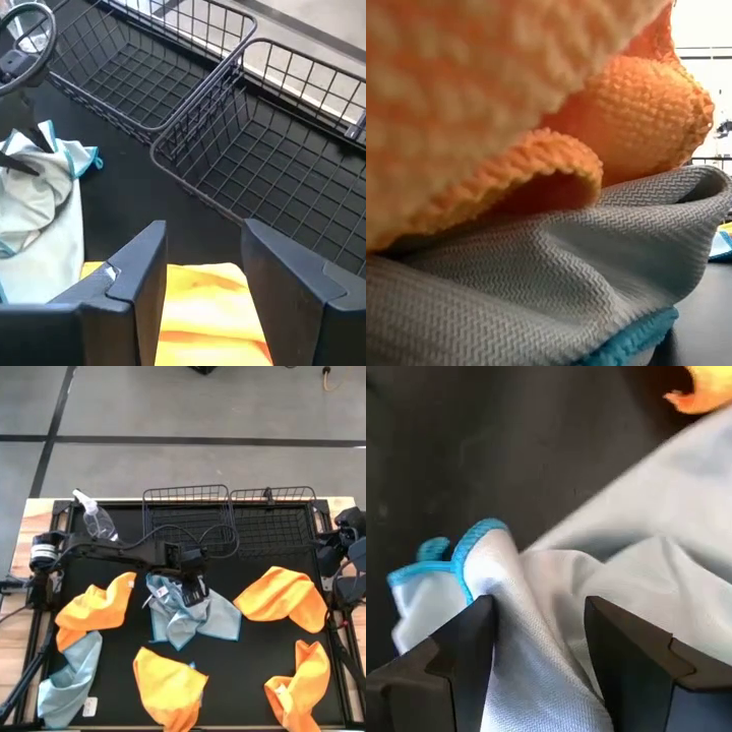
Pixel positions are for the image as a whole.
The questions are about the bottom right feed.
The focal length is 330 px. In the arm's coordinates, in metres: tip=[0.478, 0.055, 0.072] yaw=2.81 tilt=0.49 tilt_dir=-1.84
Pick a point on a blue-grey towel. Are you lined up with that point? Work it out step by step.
Blue-grey towel: at (537, 631)
Going straight down, the gripper lands at: (540, 609)
Error right in the image ≈ -0.001 m
Error up in the image ≈ -0.007 m
Image right, in the arm's axes = (cos(yaw), sin(yaw)) = (cos(2.81), sin(2.81)) = (-0.946, 0.326)
Image up, in the arm's axes = (-sin(yaw), cos(yaw)) = (-0.326, -0.946)
Move = error right × image right + error up × image up = -0.001 × (-0.946, 0.326) + (-0.007) × (-0.326, -0.946) = (0.003, 0.006) m
Goal = tip + move = (0.478, 0.055) + (0.003, 0.006) = (0.481, 0.061) m
Distance to move = √(0.003² + 0.006²) = 0.007 m
Lined up (within 0.02 m)? 0.007 < 0.02, so yes
